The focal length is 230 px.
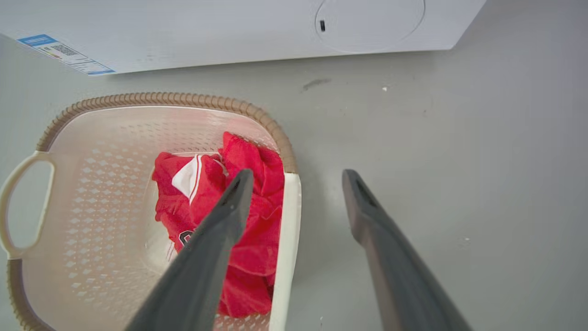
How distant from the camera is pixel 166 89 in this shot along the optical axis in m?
0.402

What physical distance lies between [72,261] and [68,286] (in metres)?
0.034

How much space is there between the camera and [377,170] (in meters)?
0.303

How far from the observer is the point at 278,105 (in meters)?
0.350

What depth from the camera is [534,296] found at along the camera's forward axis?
0.789 ft

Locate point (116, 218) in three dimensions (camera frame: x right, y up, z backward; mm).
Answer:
(-262, -81, -333)

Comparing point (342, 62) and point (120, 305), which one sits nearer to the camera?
point (120, 305)

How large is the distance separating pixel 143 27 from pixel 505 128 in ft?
1.600

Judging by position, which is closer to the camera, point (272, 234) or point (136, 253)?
point (272, 234)

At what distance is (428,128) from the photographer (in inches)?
11.73

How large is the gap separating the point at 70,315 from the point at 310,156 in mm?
319

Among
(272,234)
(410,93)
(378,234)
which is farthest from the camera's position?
(410,93)

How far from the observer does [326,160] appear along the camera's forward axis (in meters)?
0.320

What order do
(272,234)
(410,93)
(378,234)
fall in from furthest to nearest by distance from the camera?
(410,93), (272,234), (378,234)

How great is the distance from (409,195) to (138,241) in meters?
0.404

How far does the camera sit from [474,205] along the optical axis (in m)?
0.271

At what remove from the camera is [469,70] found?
29.8cm

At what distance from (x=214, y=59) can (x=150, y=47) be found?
9.4 centimetres

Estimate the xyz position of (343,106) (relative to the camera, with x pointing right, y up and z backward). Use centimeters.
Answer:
(7.5, 8.3, -32.8)

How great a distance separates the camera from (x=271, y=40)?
0.303 m

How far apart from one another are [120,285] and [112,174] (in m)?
0.153

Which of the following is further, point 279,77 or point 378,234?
point 279,77

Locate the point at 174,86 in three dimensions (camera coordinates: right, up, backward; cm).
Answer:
(-20.7, 13.7, -39.9)
